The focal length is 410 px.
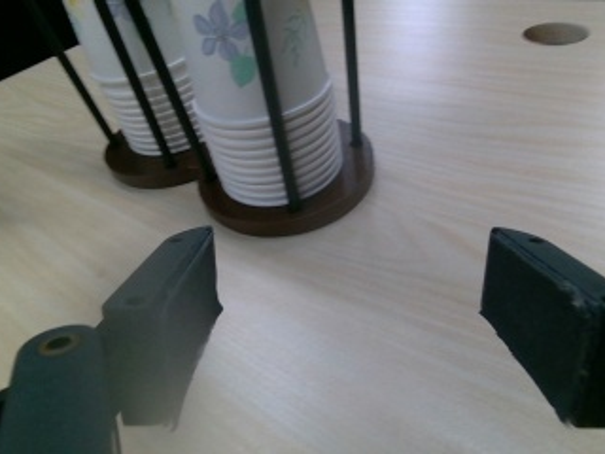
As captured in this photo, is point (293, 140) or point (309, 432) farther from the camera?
point (293, 140)

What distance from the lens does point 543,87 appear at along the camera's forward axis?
0.917 feet

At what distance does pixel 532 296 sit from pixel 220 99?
0.15 metres

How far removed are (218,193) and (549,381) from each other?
0.19 m

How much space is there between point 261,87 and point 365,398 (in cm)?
13.2

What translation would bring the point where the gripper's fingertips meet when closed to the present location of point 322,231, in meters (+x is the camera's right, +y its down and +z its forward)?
(-0.001, -0.004, 0.105)

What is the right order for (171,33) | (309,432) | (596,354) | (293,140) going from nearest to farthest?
(596,354), (309,432), (293,140), (171,33)

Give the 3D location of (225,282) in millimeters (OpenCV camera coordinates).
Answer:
(-38, 27, 204)

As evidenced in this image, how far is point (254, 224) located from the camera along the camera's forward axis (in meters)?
0.21

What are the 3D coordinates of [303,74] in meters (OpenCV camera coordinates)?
(0.001, -0.068, 0.183)

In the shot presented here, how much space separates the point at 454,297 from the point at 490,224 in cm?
5.0

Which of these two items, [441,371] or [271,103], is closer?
[441,371]

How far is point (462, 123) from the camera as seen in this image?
266 millimetres

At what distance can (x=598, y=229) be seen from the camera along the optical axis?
18.6cm

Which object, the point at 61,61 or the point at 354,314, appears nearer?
the point at 354,314

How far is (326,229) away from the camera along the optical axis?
21.8 cm

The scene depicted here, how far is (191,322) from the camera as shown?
81 mm

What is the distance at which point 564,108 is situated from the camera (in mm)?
259

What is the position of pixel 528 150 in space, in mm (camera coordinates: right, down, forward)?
(132, -45, 236)

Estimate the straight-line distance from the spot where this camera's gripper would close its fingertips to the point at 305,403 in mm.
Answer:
74

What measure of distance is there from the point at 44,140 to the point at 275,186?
0.842 feet

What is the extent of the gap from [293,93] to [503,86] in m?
0.19

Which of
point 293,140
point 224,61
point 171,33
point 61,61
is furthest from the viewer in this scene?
point 61,61

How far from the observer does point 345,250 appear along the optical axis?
0.20 m

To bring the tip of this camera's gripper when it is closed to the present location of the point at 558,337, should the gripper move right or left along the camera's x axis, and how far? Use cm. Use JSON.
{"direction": "right", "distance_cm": 3.4}

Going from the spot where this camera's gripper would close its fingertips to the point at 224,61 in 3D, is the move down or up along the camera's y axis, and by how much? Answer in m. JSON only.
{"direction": "up", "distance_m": 0.075}

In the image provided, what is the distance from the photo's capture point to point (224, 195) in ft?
0.77
